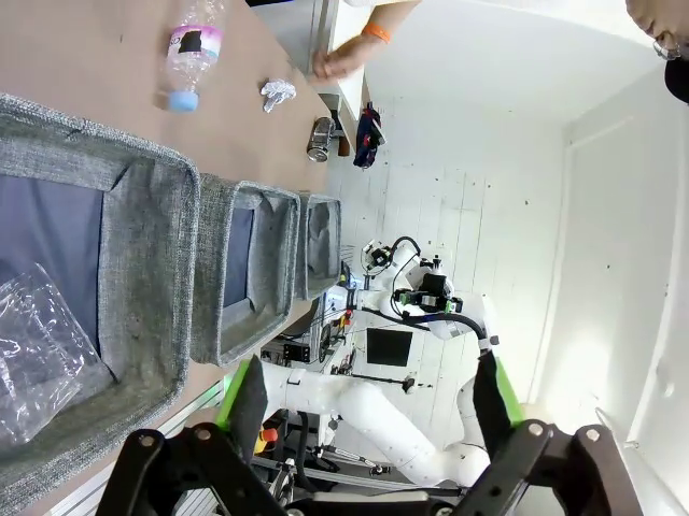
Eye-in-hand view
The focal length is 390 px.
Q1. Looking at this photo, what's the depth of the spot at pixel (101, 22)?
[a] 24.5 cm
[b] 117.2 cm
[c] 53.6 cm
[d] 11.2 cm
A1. [a]

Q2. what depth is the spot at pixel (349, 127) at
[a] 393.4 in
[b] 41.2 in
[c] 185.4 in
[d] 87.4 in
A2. [d]

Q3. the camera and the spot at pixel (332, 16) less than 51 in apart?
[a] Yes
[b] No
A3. [a]

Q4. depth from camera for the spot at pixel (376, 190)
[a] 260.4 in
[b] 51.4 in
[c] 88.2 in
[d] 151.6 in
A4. [d]

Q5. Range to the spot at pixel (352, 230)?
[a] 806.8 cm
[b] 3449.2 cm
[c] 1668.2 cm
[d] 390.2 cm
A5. [d]

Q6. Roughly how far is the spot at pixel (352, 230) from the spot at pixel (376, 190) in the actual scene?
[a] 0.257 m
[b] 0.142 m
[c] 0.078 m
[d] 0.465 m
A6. [d]

